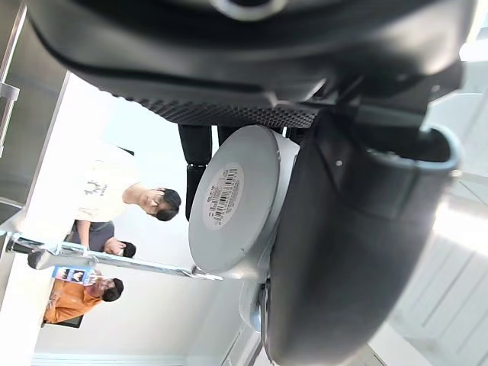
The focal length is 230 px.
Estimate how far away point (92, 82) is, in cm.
5.2
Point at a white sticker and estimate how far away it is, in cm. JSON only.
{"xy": [224, 192], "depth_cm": 8.9}
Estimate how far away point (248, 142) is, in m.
0.09
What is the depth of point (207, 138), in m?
0.13
